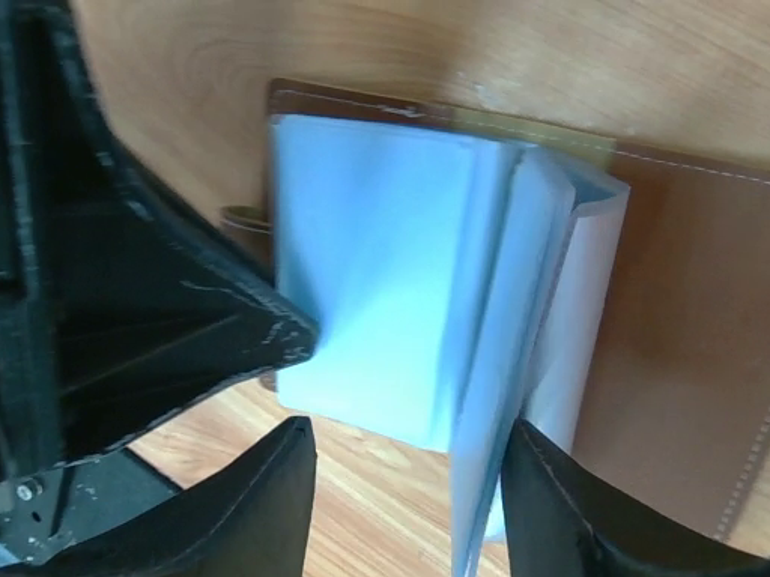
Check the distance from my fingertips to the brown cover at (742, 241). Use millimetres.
100 mm.
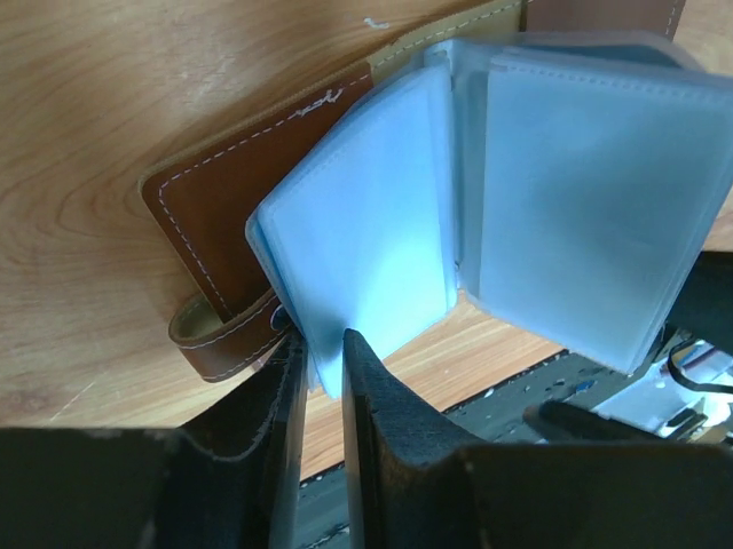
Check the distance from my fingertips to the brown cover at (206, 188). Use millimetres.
60 mm.
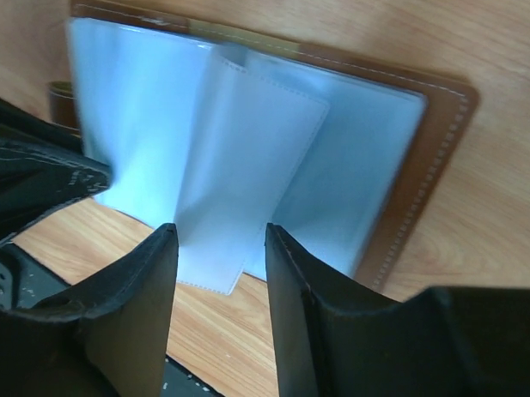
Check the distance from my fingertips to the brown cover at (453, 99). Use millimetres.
98 mm.
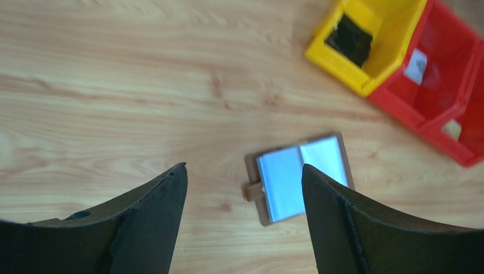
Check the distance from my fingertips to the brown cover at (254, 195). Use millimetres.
199 mm.
